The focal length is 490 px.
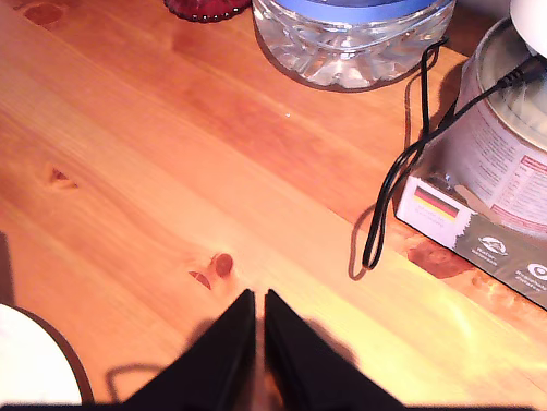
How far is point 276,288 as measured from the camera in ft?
1.04

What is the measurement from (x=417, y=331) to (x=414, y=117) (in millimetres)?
165

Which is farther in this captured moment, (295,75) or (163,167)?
(295,75)

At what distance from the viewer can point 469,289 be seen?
313 mm

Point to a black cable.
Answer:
[409,155]

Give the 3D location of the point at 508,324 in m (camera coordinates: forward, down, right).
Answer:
(0.302, 0.070, 0.138)

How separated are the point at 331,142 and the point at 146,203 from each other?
0.14 metres

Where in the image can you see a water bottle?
(359, 1)

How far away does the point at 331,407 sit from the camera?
76mm

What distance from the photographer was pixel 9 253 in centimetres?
33.5

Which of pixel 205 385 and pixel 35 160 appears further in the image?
pixel 35 160

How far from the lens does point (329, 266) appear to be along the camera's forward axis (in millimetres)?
323

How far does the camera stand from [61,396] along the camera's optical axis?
27.3 cm

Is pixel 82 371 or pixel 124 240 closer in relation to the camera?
pixel 82 371

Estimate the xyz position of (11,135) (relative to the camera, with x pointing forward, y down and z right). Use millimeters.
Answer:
(386, -56, -208)

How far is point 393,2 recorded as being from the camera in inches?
12.49

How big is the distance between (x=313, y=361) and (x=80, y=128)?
1.144 feet

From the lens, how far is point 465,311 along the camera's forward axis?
306mm

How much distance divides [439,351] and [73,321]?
8.79 inches
